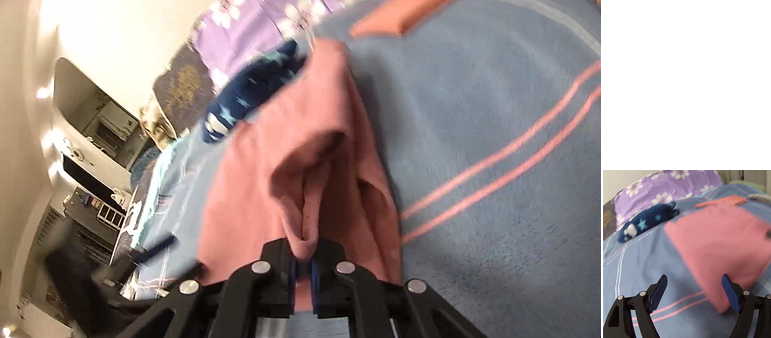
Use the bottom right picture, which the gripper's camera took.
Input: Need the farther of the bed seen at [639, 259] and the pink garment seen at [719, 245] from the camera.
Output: the bed
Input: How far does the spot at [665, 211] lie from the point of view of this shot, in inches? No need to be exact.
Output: 13 inches
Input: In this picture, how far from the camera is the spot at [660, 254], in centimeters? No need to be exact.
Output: 21 centimeters
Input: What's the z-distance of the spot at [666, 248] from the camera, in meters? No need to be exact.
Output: 0.22 meters
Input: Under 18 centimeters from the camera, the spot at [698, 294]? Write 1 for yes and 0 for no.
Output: 1
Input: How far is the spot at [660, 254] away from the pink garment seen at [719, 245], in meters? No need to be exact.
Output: 0.14 meters
